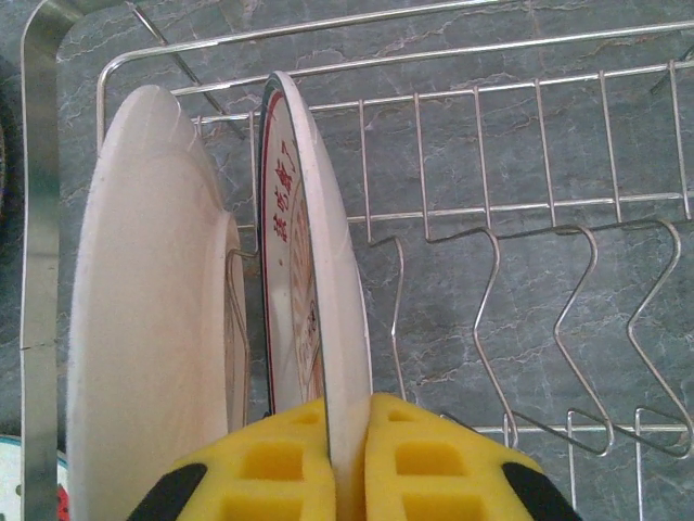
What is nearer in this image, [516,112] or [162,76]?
[516,112]

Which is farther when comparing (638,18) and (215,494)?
(638,18)

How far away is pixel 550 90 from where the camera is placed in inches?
9.18

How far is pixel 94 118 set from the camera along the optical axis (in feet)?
0.902

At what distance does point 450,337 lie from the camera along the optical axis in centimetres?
23.7

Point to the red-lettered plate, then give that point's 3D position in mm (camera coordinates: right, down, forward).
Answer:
(316, 272), at (-6, 3, 71)

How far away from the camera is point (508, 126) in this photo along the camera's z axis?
23.6 centimetres

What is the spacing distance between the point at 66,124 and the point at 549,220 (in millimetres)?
308

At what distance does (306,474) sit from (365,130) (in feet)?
0.705

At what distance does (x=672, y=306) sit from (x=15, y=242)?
1.308 ft

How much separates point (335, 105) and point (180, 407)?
20.0 centimetres

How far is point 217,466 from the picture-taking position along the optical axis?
63 millimetres

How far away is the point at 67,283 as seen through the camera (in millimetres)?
274

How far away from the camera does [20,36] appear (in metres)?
0.285

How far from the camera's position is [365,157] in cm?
24.7

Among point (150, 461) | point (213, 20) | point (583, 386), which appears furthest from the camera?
point (213, 20)

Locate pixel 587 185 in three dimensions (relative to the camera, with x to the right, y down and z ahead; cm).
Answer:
(12.8, -3.9, 22.9)

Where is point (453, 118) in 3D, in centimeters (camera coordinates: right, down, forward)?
(5.8, -7.8, 24.0)
